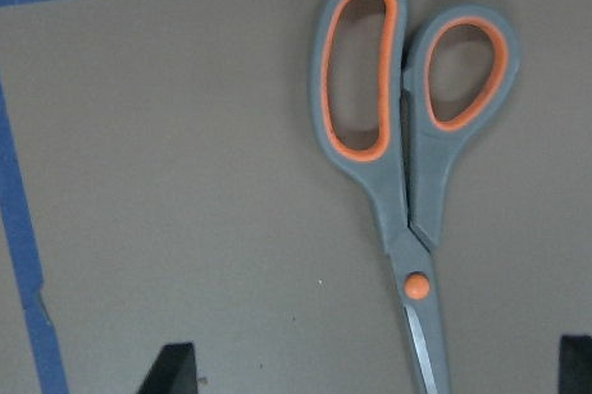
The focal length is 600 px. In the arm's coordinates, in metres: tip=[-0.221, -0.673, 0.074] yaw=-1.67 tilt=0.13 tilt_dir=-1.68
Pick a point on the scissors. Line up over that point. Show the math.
Scissors: pixel (408, 202)
Going straight down, the gripper lands at: (335, 264)
Offset right in the picture ≈ 0.028 m
Offset up in the picture ≈ 0.024 m
Picture right, in the arm's axes = (cos(yaw), sin(yaw)) = (cos(-1.67), sin(-1.67)) = (-0.099, -0.995)
Picture up, in the arm's axes = (-sin(yaw), cos(yaw)) = (0.995, -0.099)
Move = offset right × picture right + offset up × picture up = 0.028 × (-0.099, -0.995) + 0.024 × (0.995, -0.099) = (0.021, -0.030) m
Target = tip + move = (-0.221, -0.673) + (0.021, -0.030) = (-0.200, -0.703) m
Length of the move = √(0.021² + (-0.030)²) = 0.037 m
Lined up before the move (within 0.02 m)? 0.037 ≥ 0.02, so no
